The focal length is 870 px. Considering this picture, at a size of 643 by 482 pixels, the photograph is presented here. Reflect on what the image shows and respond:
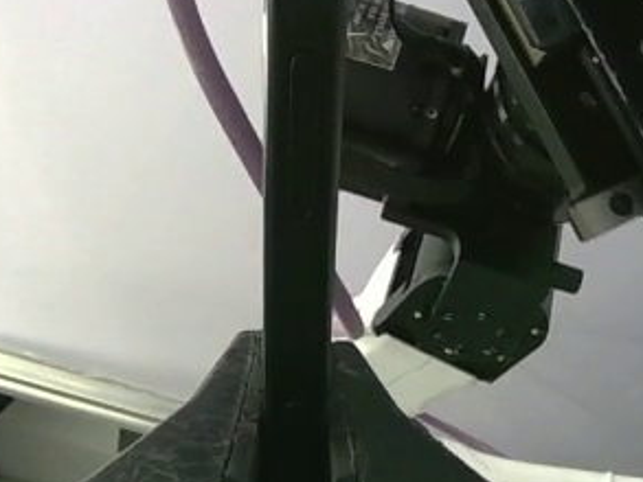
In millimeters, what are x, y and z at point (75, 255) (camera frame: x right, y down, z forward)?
(-250, 15, 878)

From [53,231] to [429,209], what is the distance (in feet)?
2.06

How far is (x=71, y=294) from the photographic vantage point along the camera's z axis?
0.90m

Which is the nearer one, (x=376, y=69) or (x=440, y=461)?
(x=440, y=461)

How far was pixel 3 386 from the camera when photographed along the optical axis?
936mm

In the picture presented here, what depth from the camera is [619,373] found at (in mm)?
797

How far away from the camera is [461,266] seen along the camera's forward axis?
32.3cm

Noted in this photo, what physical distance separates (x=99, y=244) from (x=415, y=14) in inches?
24.69

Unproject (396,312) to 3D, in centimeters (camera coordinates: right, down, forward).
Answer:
(3.1, 3.0, 35.9)

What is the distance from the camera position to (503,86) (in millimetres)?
274

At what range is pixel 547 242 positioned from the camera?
0.33 m

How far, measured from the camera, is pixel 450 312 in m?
0.34

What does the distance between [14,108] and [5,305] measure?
0.23m

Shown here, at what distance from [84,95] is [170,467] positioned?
75.5 centimetres

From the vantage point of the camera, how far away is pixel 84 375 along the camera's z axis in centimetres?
93.5

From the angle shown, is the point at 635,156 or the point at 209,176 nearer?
the point at 635,156

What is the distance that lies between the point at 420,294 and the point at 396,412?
0.24 metres

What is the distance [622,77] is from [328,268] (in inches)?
5.13

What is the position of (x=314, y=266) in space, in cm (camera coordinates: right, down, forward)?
(-0.1, 0.3, 9.8)

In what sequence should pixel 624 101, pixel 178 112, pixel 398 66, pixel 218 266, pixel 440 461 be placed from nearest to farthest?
pixel 440 461 < pixel 624 101 < pixel 398 66 < pixel 178 112 < pixel 218 266

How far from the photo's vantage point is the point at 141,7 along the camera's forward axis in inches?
29.39

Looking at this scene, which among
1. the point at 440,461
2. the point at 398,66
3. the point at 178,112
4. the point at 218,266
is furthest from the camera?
the point at 218,266

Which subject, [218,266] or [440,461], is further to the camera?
[218,266]
